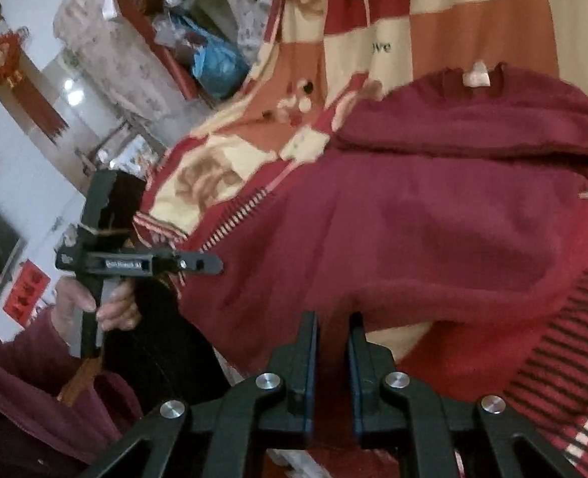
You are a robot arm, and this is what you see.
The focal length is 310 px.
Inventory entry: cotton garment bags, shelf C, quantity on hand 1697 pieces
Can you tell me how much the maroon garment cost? I can't tell its price from a photo
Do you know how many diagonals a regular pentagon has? A regular pentagon has five diagonals.
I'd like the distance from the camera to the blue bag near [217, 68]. Looks like 1014 millimeters.
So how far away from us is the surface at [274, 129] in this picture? Estimated at 691 millimeters.
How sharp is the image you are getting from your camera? Somewhat soft and grainy
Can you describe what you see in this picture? A maroon garment is spread out on a patterned cloth in front of my black gripper jaws, while a person's hand holds another black gripper device on the left.
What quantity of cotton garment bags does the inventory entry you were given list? The entry lists 1697 pieces on hand.
